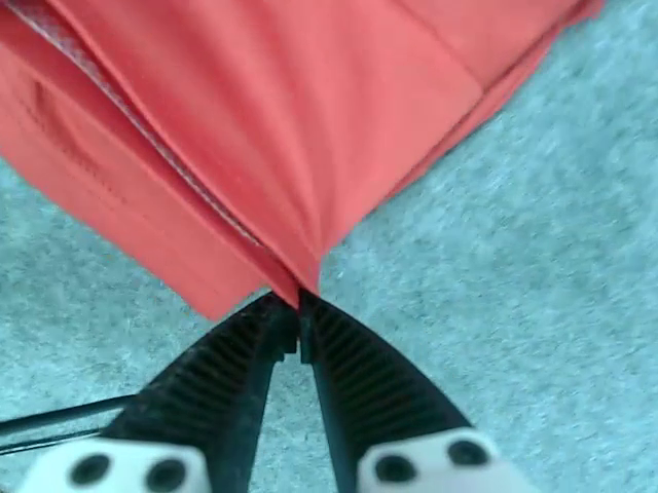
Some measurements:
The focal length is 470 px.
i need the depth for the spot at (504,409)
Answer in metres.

0.229 metres from the camera.

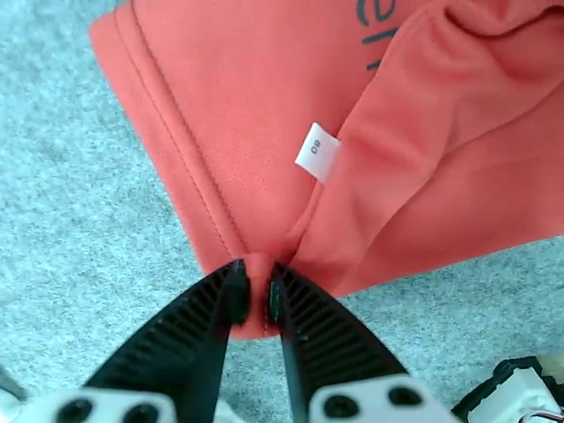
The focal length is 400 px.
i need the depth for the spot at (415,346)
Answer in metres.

0.221 metres from the camera.

